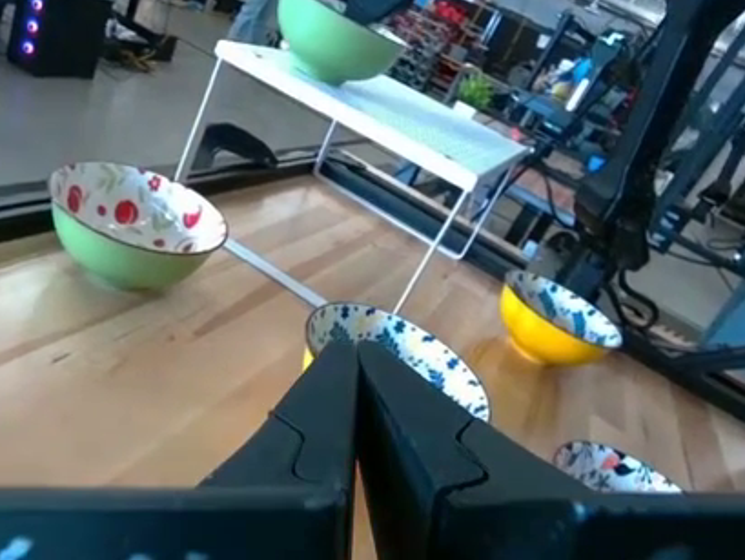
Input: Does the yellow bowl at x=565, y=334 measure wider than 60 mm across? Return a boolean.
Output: True
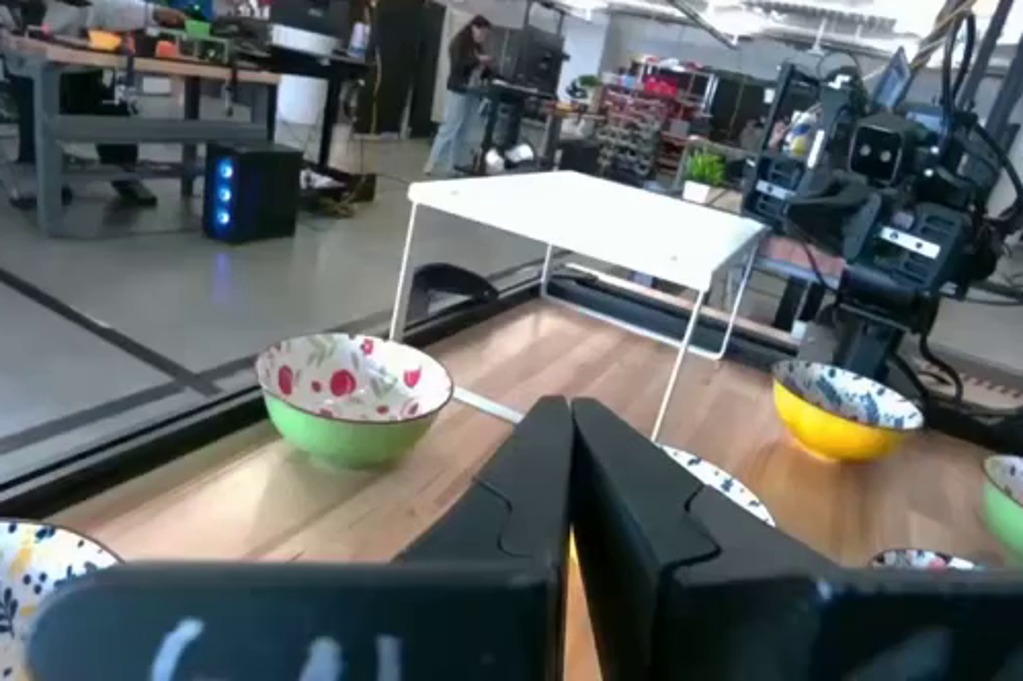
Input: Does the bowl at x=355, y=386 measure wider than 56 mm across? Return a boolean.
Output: True
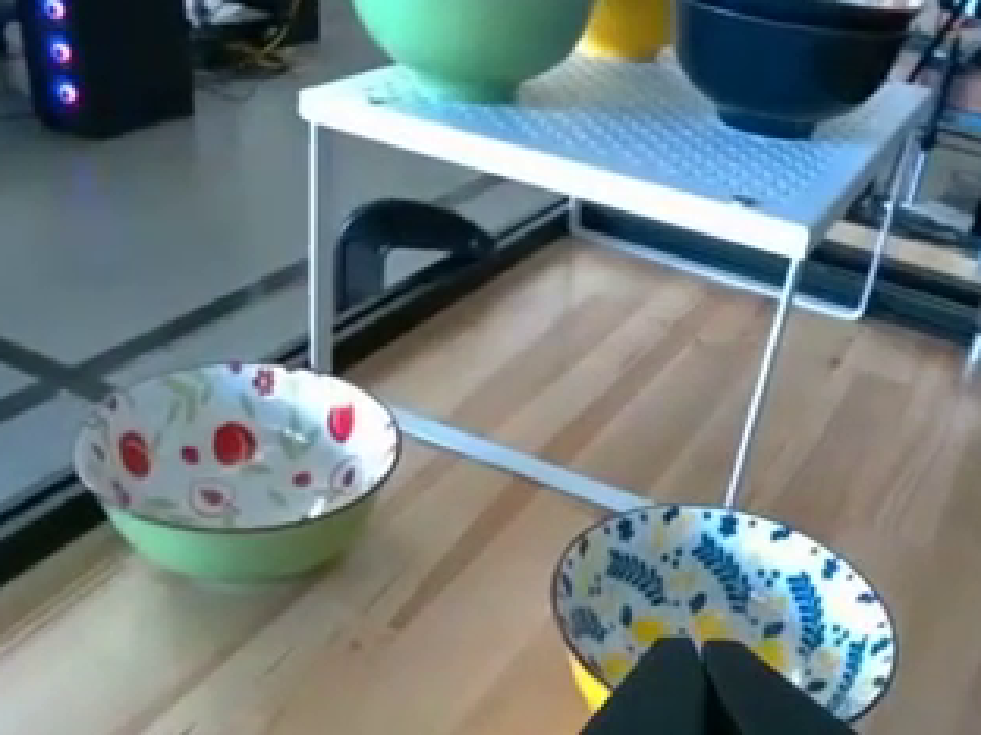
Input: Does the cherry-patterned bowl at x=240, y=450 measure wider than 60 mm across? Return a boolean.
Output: True
